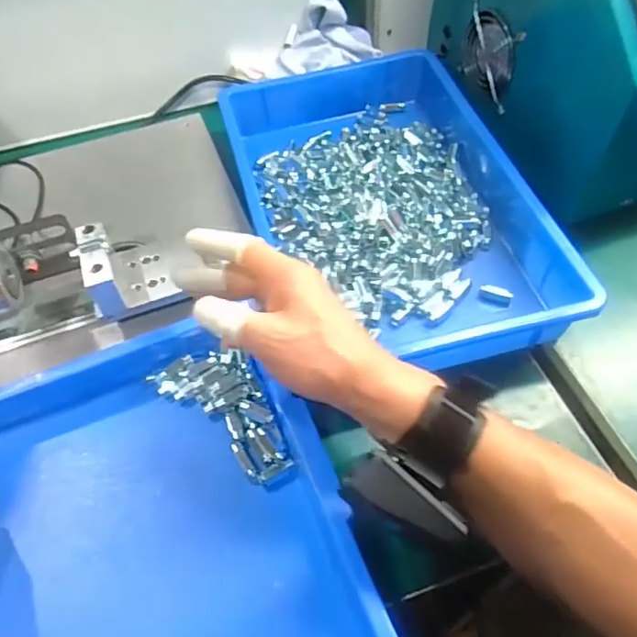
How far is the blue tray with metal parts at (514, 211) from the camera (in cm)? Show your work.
Edges: (295, 76), (498, 355)
True size ~ 33.3 cm
Size in the image = sqrt((498 - 295)**2 + (355 - 76)**2) = 345 px
Focal length ~ 560 px
Distance from the camera = focal length * true size / size in the image = 560 * 33.3 / 345 = 54.1 cm
